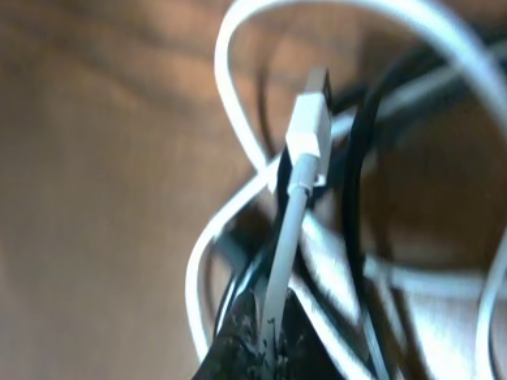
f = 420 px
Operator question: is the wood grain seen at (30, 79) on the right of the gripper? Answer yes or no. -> no
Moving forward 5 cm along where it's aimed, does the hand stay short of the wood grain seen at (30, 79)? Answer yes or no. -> yes
